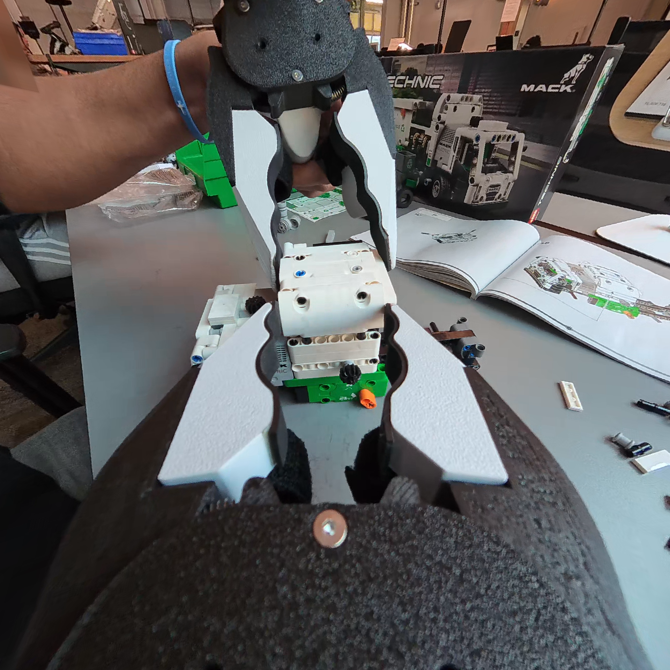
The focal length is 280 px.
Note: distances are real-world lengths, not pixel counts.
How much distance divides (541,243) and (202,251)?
44.3cm

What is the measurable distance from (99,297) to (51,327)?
1464 mm

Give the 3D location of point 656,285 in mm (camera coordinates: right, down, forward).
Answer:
(342, -53, 299)

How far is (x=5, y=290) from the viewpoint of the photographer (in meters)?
0.796

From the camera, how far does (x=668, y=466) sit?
0.555 ft

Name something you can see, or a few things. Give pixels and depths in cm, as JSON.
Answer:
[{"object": "cab block", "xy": [333, 301], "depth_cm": 14.6}, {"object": "open instruction booklet", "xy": [544, 275], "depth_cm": 29.5}]

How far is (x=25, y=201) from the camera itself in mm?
255

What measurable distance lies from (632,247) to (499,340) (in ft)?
0.938

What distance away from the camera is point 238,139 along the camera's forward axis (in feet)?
0.515

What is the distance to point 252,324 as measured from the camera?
113 millimetres

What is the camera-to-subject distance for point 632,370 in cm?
22.3

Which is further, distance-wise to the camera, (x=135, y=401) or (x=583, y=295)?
(x=583, y=295)

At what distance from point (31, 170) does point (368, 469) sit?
1.171 ft

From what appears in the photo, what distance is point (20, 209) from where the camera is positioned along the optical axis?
0.263 metres

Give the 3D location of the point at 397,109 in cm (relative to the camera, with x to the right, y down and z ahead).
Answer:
(10.2, -36.7, 45.8)

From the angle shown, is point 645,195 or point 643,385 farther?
point 645,195

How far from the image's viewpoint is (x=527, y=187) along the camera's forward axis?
38.0 centimetres
